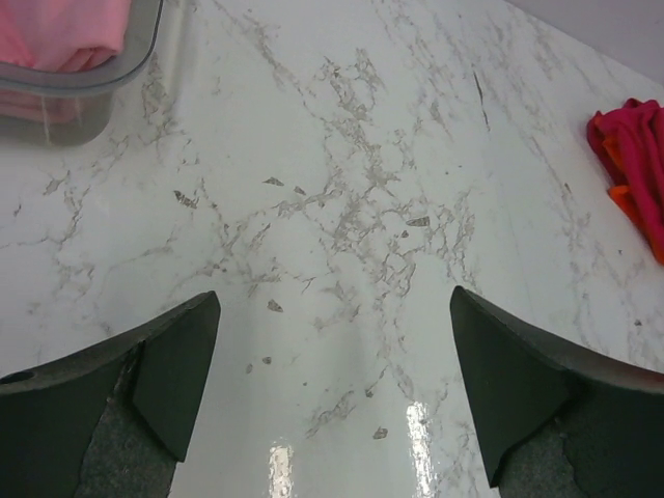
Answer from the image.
What's the depth of the spot at 630,44 in this frame? Give it in inches.
Answer: 26.4 inches
How far away from the viewer does the spot at 194,31 sit? Give it in inches.
Answer: 12.3 inches
Estimate, in the real 3D scene, the distance from the spot at 390,205 to the spot at 194,31. Give it in inches.
Answer: 8.1 inches
How far does the camera sit from the spot at 287,481? Give it in inches.
Answer: 8.7 inches
